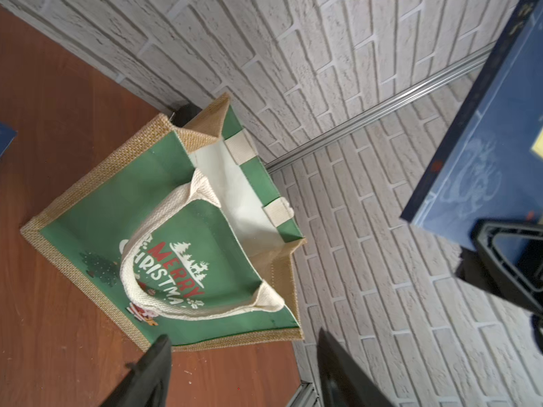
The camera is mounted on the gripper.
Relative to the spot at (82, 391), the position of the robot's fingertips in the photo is higher.
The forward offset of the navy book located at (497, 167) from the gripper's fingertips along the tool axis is 104 mm.
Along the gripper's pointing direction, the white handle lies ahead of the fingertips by 99 mm.
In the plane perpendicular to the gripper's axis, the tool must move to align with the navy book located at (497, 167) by 188 mm to the right and 36 mm up.
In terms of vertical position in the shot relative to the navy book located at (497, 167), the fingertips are further down.
